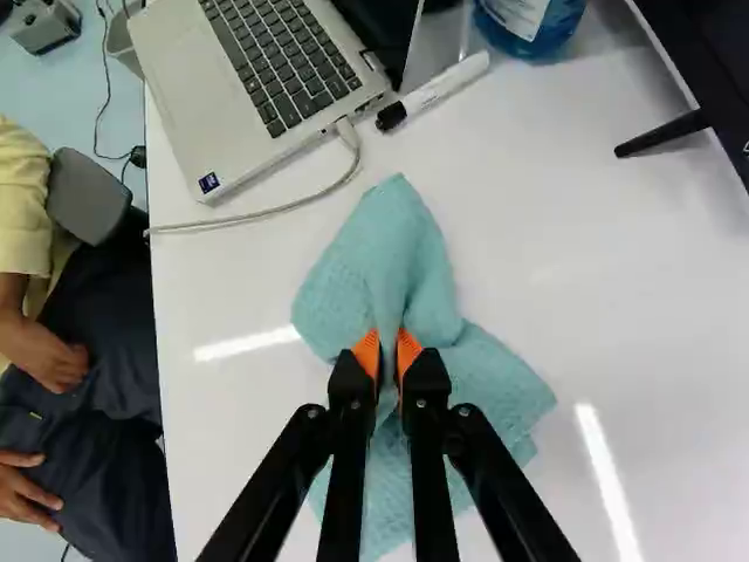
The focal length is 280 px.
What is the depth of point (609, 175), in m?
0.231
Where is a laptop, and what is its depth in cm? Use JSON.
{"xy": [251, 79], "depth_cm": 28.3}
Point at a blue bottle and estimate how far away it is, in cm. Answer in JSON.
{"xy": [527, 28], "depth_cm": 23.4}
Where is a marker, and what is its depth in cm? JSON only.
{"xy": [472, 67], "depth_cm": 25.2}
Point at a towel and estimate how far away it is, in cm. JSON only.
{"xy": [383, 275], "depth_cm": 18.4}
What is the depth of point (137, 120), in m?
1.355
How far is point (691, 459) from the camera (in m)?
0.185
